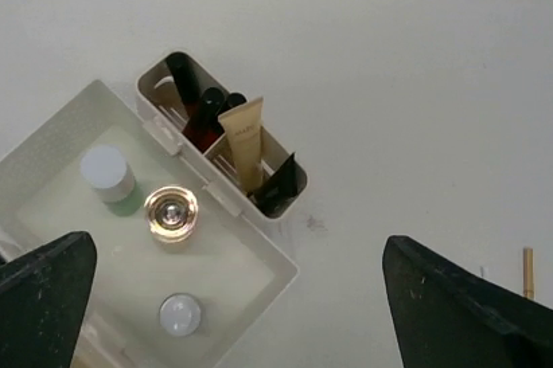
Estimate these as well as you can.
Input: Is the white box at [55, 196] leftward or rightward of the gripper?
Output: left
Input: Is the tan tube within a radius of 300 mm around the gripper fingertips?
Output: yes
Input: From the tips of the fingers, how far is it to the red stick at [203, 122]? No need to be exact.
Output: 199 mm
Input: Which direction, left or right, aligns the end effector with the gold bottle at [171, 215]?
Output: left
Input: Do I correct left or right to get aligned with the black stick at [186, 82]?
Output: left
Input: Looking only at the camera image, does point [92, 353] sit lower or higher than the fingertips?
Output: lower
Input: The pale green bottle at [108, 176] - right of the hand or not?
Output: no
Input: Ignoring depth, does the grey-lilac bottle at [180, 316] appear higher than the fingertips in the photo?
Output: no
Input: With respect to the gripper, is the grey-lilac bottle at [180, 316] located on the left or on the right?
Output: left
